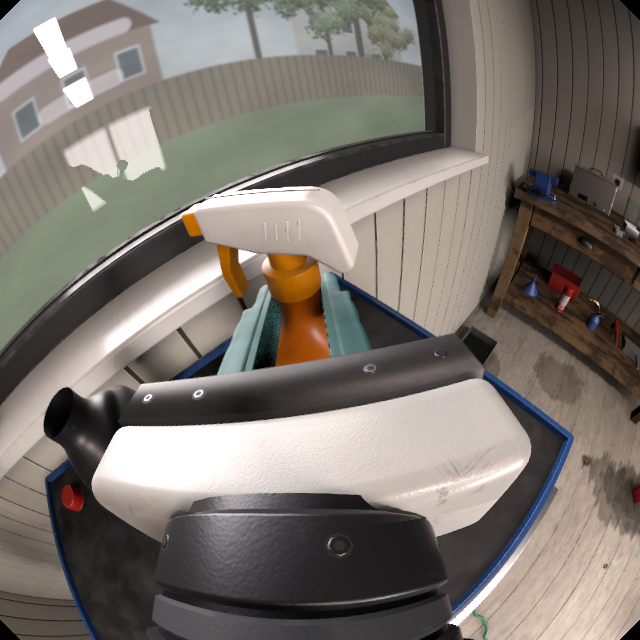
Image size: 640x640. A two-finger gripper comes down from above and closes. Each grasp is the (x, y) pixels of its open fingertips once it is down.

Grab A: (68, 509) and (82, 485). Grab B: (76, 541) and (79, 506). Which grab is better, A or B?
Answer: A

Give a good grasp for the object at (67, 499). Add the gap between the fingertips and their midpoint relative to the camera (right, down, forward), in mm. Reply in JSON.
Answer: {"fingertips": [[73, 516], [77, 482]], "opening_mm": 60, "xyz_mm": [-377, 276, 211]}

